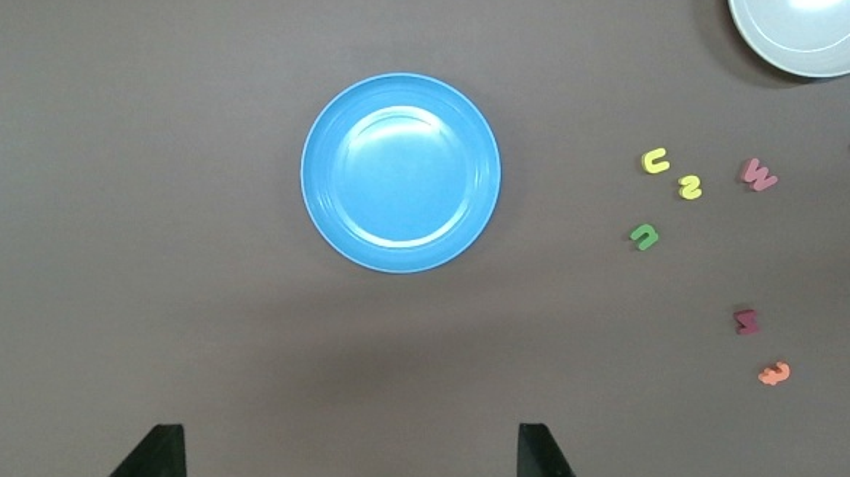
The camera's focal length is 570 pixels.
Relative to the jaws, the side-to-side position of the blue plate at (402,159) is 2cm to the right.
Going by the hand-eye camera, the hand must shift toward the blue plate up.
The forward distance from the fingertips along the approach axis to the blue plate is 42cm.
